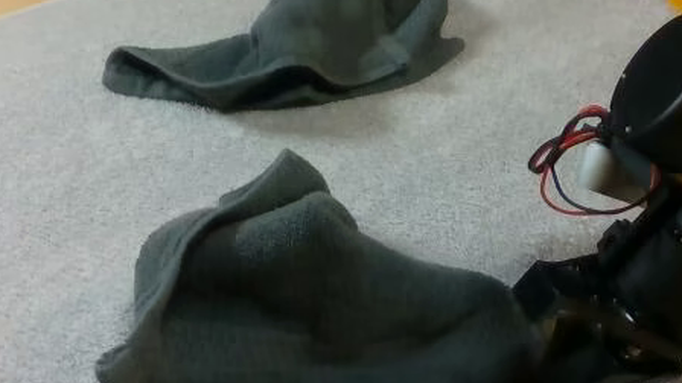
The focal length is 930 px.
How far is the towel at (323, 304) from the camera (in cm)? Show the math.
Physical size ≈ 15.6 cm
Opposite edges: (134, 324), (505, 285)
Apparent size = √((505 − 134)² + (324 − 285)²) = 373 px
Distance = focal length × physical size / apparent size = 930 × 15.6 / 373 = 38.9 cm
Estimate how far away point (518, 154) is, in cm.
50.1
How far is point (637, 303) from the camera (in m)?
0.350
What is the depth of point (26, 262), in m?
0.413
